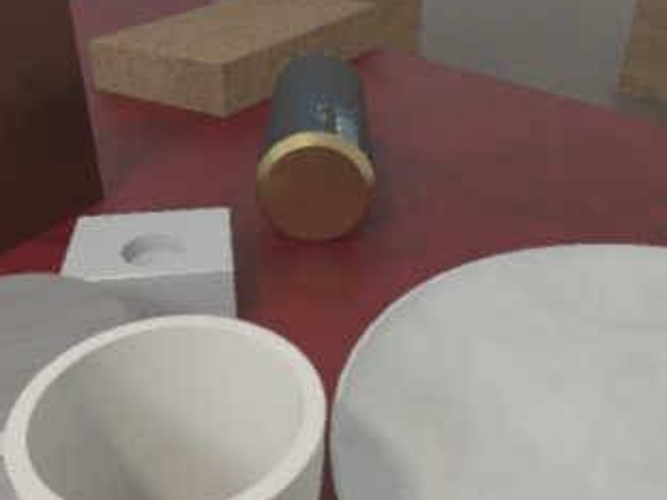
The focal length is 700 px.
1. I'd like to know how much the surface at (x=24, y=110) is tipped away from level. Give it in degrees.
90
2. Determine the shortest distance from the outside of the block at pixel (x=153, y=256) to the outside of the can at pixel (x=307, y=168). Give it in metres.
0.017
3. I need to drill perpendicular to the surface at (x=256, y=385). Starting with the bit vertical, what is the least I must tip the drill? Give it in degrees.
86
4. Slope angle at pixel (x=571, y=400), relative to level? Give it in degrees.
0
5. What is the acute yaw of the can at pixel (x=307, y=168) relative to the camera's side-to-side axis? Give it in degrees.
90
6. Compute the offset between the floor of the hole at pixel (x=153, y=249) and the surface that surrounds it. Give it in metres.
0.008
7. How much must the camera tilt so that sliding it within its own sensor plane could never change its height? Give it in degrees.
60
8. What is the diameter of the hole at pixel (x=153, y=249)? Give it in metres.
0.025
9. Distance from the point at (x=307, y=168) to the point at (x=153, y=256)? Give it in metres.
0.074
